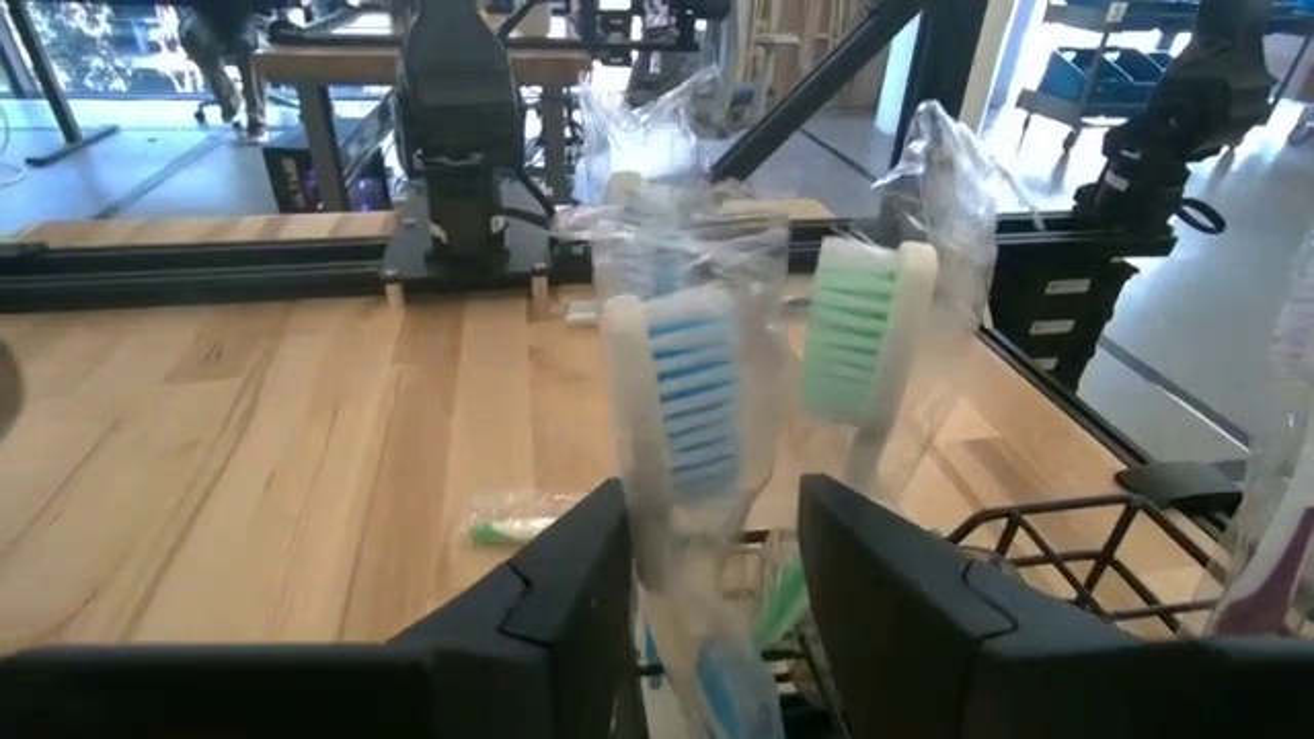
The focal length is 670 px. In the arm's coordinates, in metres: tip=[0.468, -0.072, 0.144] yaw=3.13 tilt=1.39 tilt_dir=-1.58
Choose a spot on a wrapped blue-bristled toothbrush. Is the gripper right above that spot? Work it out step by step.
Wrapped blue-bristled toothbrush: pixel (688, 411)
Spot straight below the gripper: (722, 491)
Gap right in the picture ~ -0.006 m
Gap up in the picture ~ 0.000 m
Picture right, in the arm's axes = (cos(yaw), sin(yaw)) = (cos(3.13), sin(3.13)) = (-1.000, 0.012)
Picture up, in the arm's axes = (-sin(yaw), cos(yaw)) = (-0.012, -1.000)
Move = gap right * picture right + gap up * picture up = -0.006 * (-1.000, 0.012) + 0.000 * (-0.012, -1.000) = (0.006, 0.000) m
New position = tip + move = (0.468, -0.072) + (0.006, 0.000) = (0.474, -0.072) m
Length of the move = sqrt(0.006**2 + 0.000**2) = 0.006 m
Lined up (within 0.02 m)? 0.006 < 0.02, so yes
